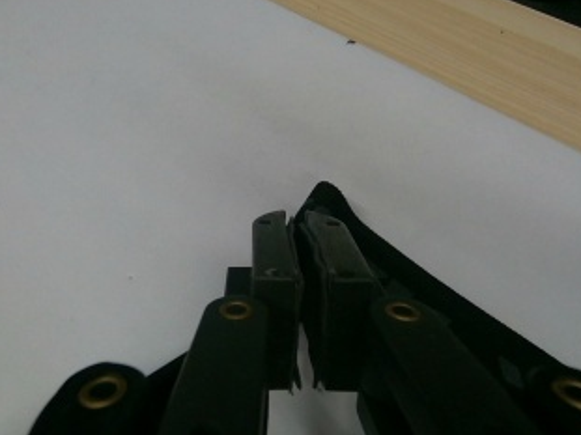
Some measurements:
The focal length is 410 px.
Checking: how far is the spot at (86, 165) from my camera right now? 5.4 in
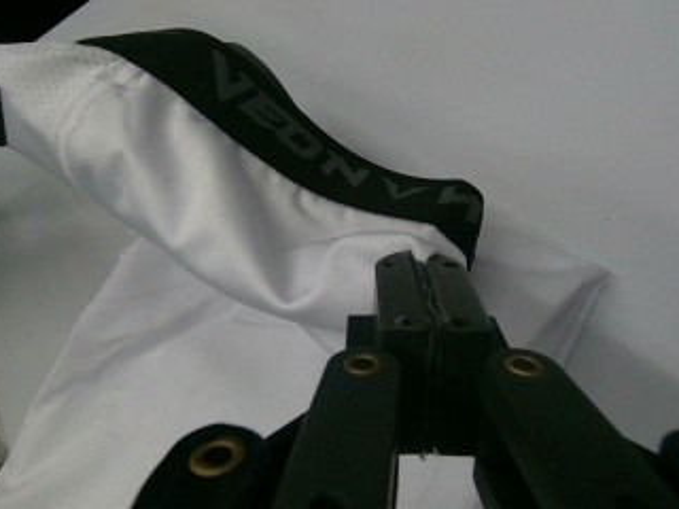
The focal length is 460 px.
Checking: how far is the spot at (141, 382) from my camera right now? 8.6 in
